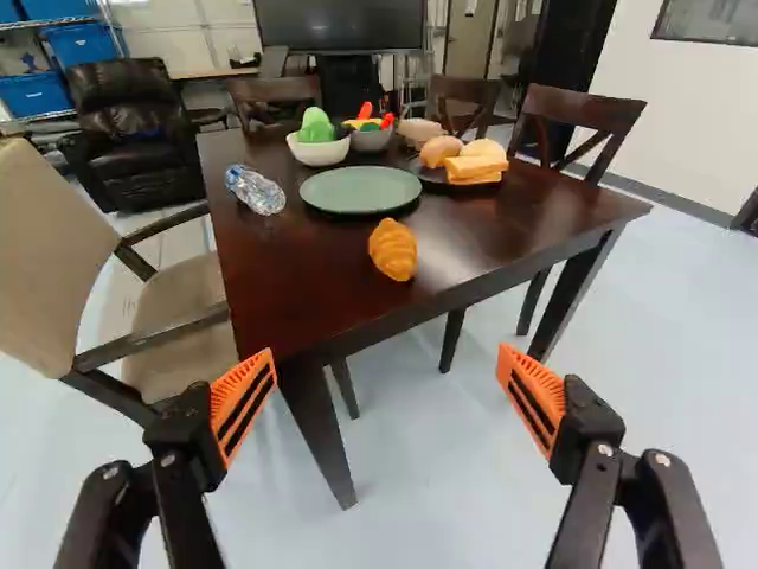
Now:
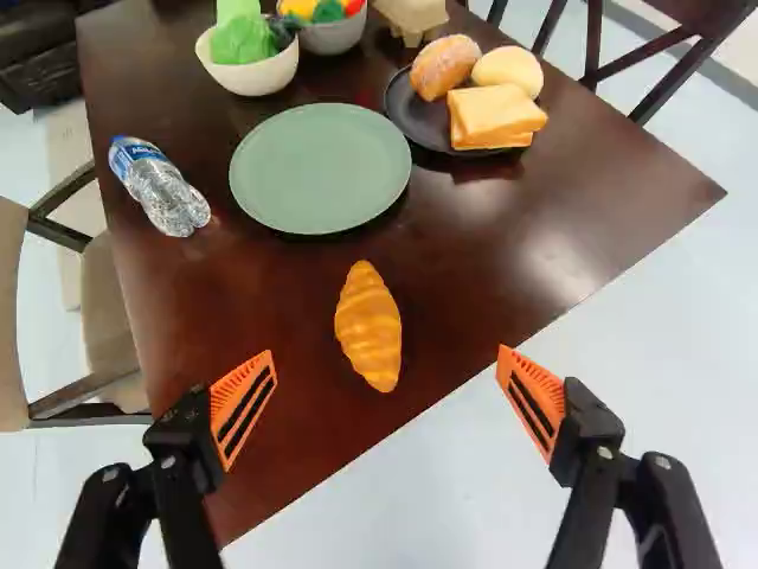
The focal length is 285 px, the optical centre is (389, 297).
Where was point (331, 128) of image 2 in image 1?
[367, 176]
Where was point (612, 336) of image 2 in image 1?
[625, 393]
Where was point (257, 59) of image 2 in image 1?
[324, 141]
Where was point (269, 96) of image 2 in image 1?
[326, 167]
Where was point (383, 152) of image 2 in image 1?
[402, 185]
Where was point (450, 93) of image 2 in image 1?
[445, 158]
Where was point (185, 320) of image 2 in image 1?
[258, 251]
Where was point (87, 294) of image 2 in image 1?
[143, 301]
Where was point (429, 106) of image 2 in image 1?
[433, 170]
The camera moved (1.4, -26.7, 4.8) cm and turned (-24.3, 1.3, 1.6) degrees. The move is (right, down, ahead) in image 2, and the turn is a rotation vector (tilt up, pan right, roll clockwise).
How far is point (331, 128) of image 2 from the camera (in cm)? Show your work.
In image 1: (367, 176)
Lens distortion: small
Corrected for the turn = (367, 176) rotated by (24.3, -1.3, -1.6) degrees = (345, -11)
Parallax in y = -11 - 128 = -139 px
Pixels from centre = -11 - 297 = -308 px
Depth = (focal length * move down - pixels from centre * move ahead) / parallax = (285 * (-26.7) - (-308) * 4.8) / (-139) = (-7609.5 - (-1478.4)) / (-139) = -6131.1 / (-139) = 44.1 cm
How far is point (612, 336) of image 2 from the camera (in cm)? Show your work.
In image 1: (625, 393)
Lens distortion: small
Corrected for the turn = (625, 393) rotated by (24.3, -1.3, -1.6) degrees = (605, 262)
Parallax in y = 262 - 336 = -74 px
Pixels from centre = 262 - 297 = -35 px
Depth = (focal length * move down - pixels from centre * move ahead) / parallax = (285 * (-26.7) - (-35) * 4.8) / (-74) = (-7609.5 - (-168)) / (-74) = -7441.5 / (-74) = 100.6 cm
